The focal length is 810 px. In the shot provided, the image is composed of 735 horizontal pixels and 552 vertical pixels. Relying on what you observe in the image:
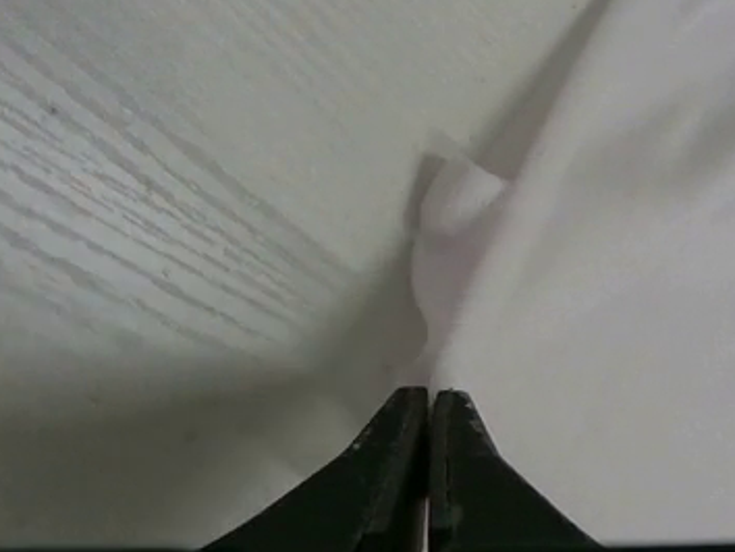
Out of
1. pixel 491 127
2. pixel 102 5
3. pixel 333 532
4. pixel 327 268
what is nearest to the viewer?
pixel 333 532

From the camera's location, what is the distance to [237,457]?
14.4 centimetres

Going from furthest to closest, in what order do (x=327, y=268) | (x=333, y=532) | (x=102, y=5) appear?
(x=327, y=268) → (x=102, y=5) → (x=333, y=532)

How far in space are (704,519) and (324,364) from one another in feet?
0.65

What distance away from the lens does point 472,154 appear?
17.6 centimetres

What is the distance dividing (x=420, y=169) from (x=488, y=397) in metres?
0.06

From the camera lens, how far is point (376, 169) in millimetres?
158

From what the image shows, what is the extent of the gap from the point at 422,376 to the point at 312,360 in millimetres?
30

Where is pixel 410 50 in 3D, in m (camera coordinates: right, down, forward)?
(0.009, -0.044, 0.160)

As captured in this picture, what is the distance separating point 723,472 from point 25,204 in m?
0.26

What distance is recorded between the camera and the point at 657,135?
8.81 inches

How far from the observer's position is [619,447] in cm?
23.3

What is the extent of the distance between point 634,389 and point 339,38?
5.59 inches

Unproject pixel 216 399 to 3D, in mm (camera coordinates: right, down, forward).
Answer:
(-25, 21, 140)

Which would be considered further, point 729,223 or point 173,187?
point 729,223

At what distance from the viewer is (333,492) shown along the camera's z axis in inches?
3.68

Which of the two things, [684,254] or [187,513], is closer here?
[187,513]

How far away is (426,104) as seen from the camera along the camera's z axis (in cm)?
16.5

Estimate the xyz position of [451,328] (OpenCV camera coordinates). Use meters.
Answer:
(0.019, 0.012, 0.175)

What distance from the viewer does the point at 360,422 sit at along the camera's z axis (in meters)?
0.16

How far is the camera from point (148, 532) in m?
0.13

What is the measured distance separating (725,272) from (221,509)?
7.68 inches
